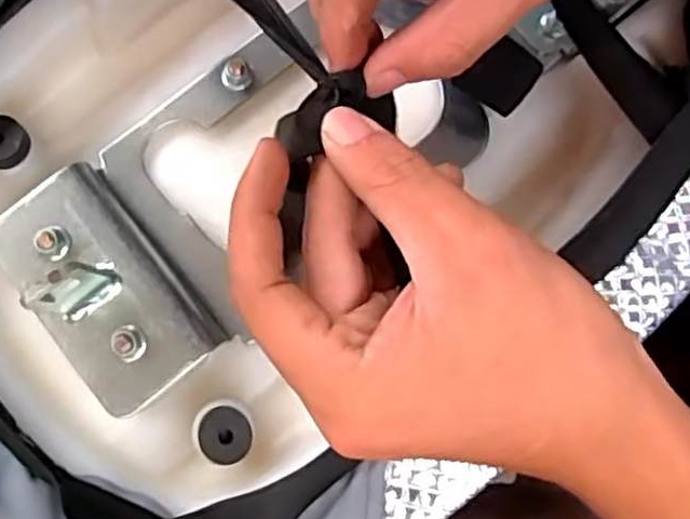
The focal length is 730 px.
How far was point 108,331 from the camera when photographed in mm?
264

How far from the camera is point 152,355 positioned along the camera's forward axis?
26.5 cm

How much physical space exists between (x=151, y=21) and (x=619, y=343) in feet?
0.734

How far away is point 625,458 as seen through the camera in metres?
0.199

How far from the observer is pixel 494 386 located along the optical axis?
192mm

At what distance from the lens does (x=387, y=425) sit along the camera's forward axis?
19.0cm

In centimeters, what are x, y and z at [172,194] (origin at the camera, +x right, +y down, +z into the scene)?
(-7.3, -2.8, 29.8)

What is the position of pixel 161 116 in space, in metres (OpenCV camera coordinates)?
(-0.078, -0.061, 0.298)

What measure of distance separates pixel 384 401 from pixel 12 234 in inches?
6.33

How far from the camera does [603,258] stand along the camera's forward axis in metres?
0.268

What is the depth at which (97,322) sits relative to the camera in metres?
0.264

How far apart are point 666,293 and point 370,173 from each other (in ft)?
0.415

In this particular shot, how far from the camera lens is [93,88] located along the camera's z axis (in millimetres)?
301

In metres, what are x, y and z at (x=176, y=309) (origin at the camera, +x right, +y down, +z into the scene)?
(-0.063, 0.018, 0.268)

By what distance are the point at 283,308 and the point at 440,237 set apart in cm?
4.6

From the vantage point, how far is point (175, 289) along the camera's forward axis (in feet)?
0.898

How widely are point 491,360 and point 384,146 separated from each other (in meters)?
0.065
